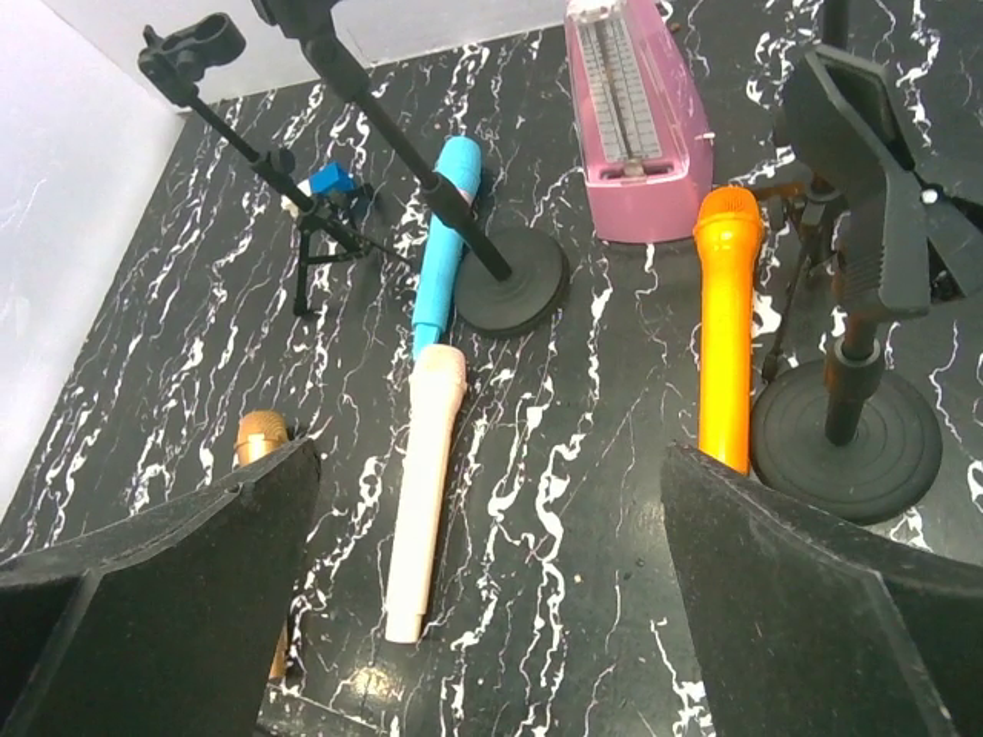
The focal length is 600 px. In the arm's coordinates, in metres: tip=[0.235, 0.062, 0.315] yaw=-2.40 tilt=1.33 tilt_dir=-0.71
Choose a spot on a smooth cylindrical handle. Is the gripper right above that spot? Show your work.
Smooth cylindrical handle: pixel (438, 383)
Spot straight below the gripper: (681, 582)
Offset right in the image ≈ -0.166 m
Offset up in the image ≈ 0.159 m
Image right, in the arm's axes = (cos(yaw), sin(yaw)) = (cos(-2.40), sin(-2.40)) = (-0.737, -0.675)
Image up, in the arm's axes = (-sin(yaw), cos(yaw)) = (0.675, -0.737)
Move = offset right · image right + offset up · image up = -0.166 · (-0.737, -0.675) + 0.159 · (0.675, -0.737) = (0.230, -0.005) m
Goal = tip + move = (0.235, 0.062) + (0.230, -0.005) = (0.465, 0.057) m
Length of the move = √(0.230² + (-0.005)²) = 0.230 m
Lined up (within 0.02 m)? 0.230 ≥ 0.02, so no
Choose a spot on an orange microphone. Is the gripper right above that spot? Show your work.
Orange microphone: pixel (728, 231)
Spot straight below the gripper: (681, 582)
Offset right in the image ≈ 0.071 m
Offset up in the image ≈ 0.233 m
Image right, in the arm's axes = (cos(yaw), sin(yaw)) = (cos(-2.40), sin(-2.40)) = (-0.737, -0.675)
Image up, in the arm's axes = (-sin(yaw), cos(yaw)) = (0.675, -0.737)
Move = offset right · image right + offset up · image up = 0.071 · (-0.737, -0.675) + 0.233 · (0.675, -0.737) = (0.105, -0.220) m
Goal = tip + move = (0.235, 0.062) + (0.105, -0.220) = (0.340, -0.158) m
Length of the move = √(0.105² + (-0.220)²) = 0.244 m
Lined up (within 0.02 m)? 0.244 ≥ 0.02, so no
